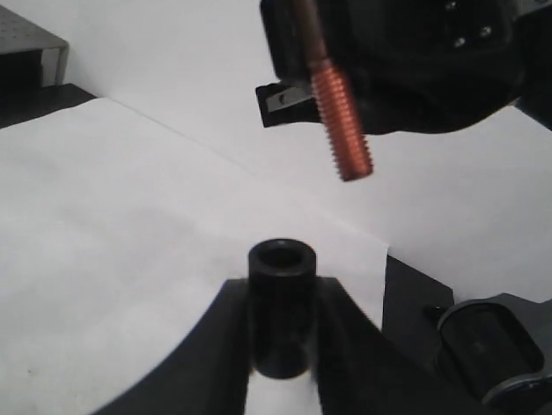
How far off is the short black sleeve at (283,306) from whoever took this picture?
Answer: 10.3 centimeters
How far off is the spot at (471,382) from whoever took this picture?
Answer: 39.8 centimeters
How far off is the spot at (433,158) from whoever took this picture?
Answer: 63.7 centimeters
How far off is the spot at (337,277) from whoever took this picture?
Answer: 63.0 centimeters
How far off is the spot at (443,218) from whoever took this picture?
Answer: 68.0 centimeters
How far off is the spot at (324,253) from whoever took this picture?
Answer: 66.6 centimeters
